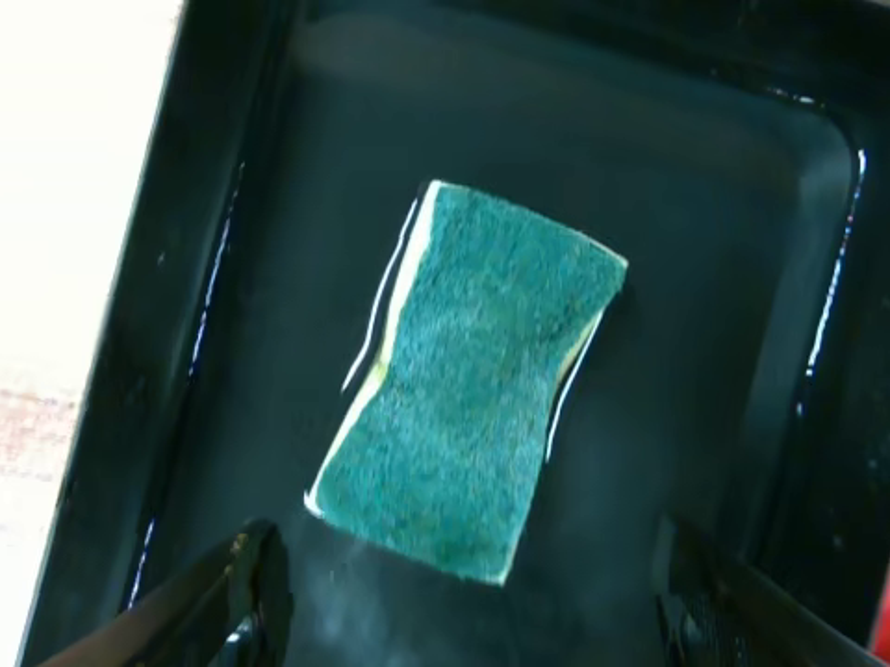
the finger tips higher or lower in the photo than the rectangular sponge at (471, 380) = Lower.
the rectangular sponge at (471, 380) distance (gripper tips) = 5.4 cm.
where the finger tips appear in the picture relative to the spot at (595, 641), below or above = Above.
